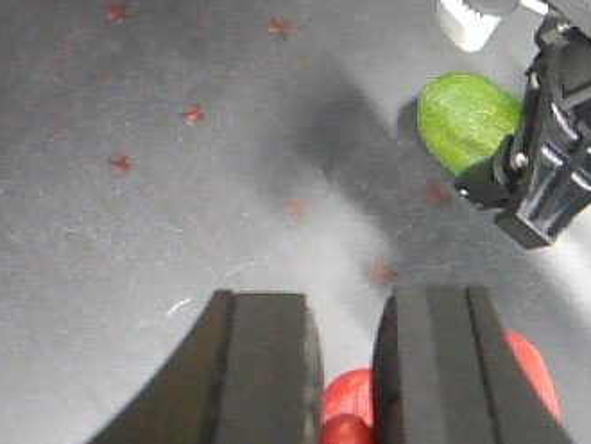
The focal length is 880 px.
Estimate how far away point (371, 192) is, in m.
0.495
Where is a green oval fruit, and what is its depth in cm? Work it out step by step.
Pixel: (466, 115)
Edge pixels: (431, 151), (494, 82)
Size in the image = sqrt((494 - 431)**2 + (151 - 82)**2) = 93 px
Actual size ~ 5.0 cm
Distance = focal length * actual size / size in the image = 880 * 5.0 / 93 = 47.3 cm
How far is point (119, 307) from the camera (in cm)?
46.1
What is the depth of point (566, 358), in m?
0.476
